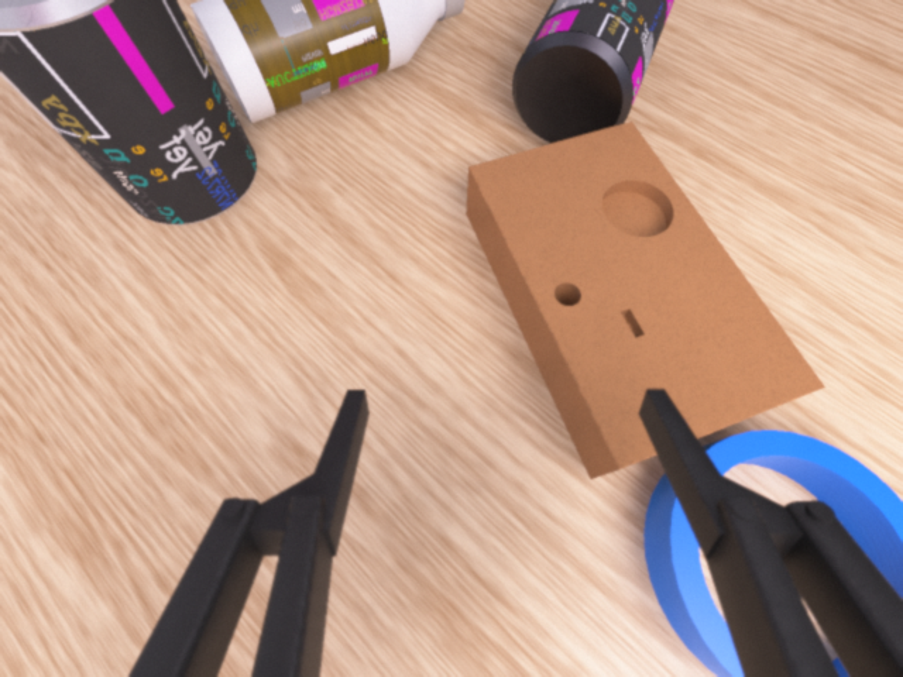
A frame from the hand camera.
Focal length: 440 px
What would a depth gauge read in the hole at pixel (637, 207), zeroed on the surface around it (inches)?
0.3

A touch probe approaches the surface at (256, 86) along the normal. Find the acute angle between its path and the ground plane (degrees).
7

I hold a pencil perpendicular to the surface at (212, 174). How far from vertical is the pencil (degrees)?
90

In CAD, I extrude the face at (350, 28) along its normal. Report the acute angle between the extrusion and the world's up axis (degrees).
63

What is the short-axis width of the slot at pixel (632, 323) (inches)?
0.2

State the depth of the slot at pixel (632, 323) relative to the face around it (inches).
0.2

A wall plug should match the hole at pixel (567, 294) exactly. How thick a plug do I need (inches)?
0.5

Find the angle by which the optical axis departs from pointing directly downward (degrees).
23

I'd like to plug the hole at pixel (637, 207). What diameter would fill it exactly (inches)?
1.3

